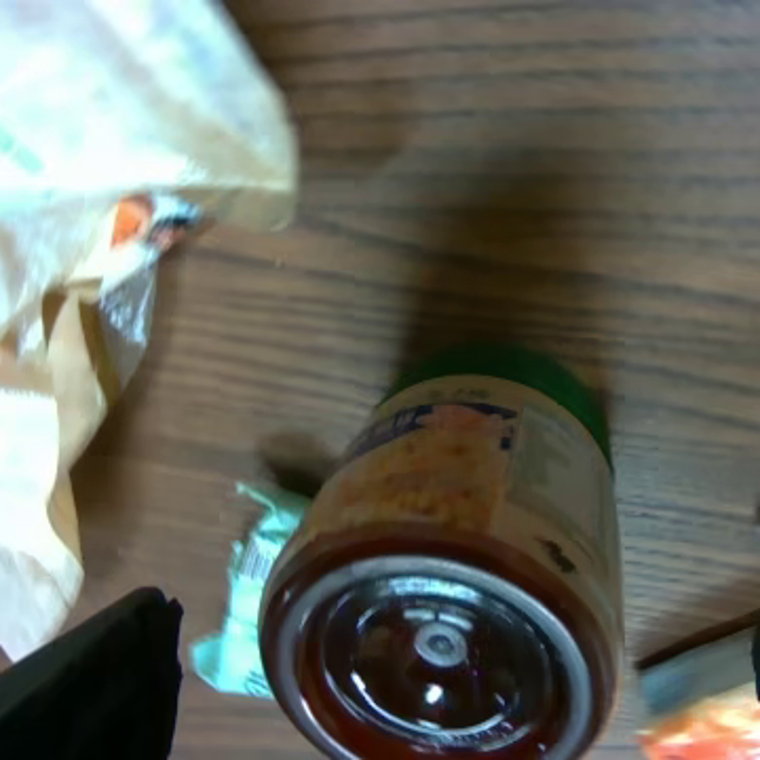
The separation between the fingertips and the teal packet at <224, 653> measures 6 inches.
